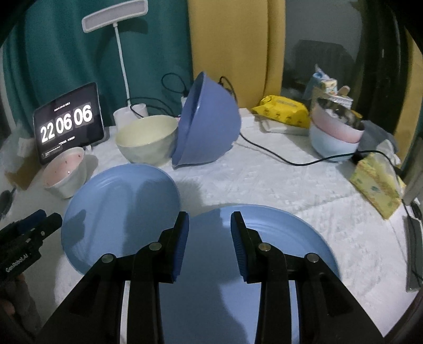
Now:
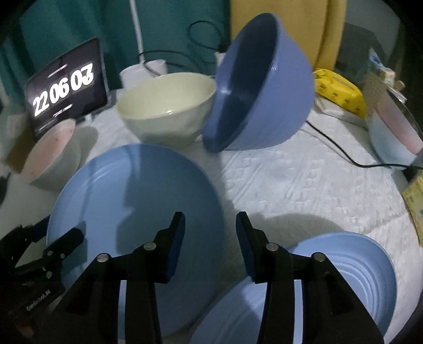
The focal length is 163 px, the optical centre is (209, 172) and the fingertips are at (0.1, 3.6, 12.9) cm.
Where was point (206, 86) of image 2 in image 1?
[171, 124]
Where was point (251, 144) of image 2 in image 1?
[195, 159]
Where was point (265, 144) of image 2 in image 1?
[206, 158]
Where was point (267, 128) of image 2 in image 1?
[202, 148]
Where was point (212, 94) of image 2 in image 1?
[174, 129]
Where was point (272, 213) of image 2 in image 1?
[216, 200]
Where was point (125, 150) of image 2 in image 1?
[120, 168]
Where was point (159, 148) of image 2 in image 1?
[143, 165]
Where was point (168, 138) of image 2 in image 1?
[148, 159]
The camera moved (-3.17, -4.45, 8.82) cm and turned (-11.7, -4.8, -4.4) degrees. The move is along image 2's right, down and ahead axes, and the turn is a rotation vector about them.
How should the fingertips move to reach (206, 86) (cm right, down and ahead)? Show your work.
In image 1: (171, 124)
Lens distortion: too large to triangulate
Depth ≈ 18.3 cm
Right of the camera ≈ -0.3 cm
Down from the camera ≈ -10.7 cm
Offset = (right, down, depth) - fingertips = (-0.3, -10.7, 18.3) - (0.1, 3.6, 12.9) = (-0.4, -14.3, 5.4) cm
Would closing now pinch that exact spot? no
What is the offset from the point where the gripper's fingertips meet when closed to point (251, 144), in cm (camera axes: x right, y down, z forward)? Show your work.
In image 1: (195, 159)
Lens distortion: small
Without the rotation = (195, 159) rotated by (11.7, 4.8, 4.4) degrees = (211, 124)
Disparity in x = 211 - 251 = -40 px
Pixels from centre = 211 - 209 = 2 px
Depth = (focal length × move right - pixels from centre × move ahead) / disparity = (163 × (-3.17) - 2 × 8.82) / (-40) = (-516.71 - 17.64) / (-40) = -534.35 / (-40) = 13.4 cm
Right of the camera ≈ 3.6 cm
Down from the camera ≈ -2.4 cm
Offset = (right, down, depth) - fingertips = (3.6, -2.4, 13.4) - (0.1, 3.6, 12.9) = (3.5, -6.0, 0.5) cm
Would closing now pinch that exact spot? no
